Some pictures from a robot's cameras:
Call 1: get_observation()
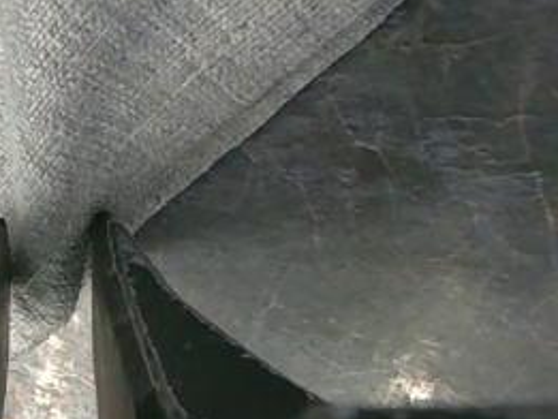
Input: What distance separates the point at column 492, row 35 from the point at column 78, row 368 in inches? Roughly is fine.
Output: 4in
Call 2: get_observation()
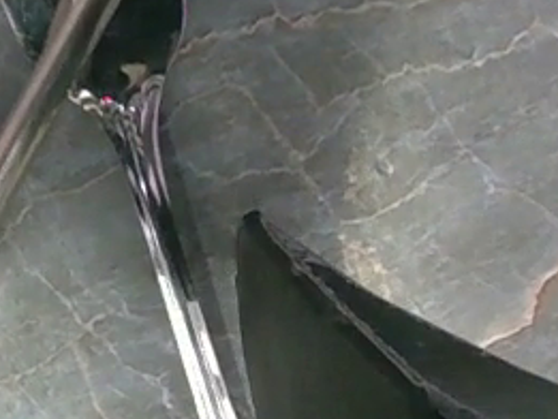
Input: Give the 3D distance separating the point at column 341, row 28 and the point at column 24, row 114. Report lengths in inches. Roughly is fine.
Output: 2in
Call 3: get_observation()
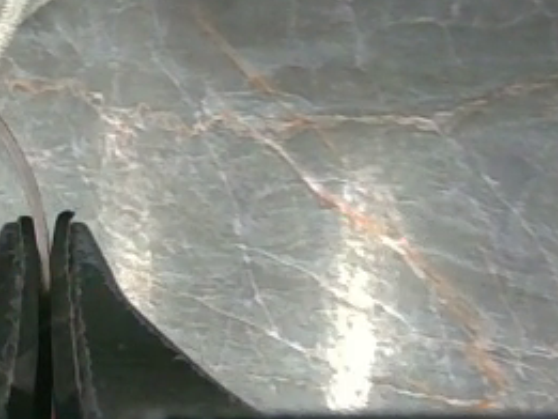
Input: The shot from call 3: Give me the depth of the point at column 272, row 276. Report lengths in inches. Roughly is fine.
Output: 8in
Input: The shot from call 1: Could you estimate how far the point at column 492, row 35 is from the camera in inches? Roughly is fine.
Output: 5in
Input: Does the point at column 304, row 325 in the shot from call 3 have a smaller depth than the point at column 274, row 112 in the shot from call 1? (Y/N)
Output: N
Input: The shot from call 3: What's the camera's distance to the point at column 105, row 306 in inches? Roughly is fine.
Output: 4in
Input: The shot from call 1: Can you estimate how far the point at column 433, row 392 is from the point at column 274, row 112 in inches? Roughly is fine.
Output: 2in
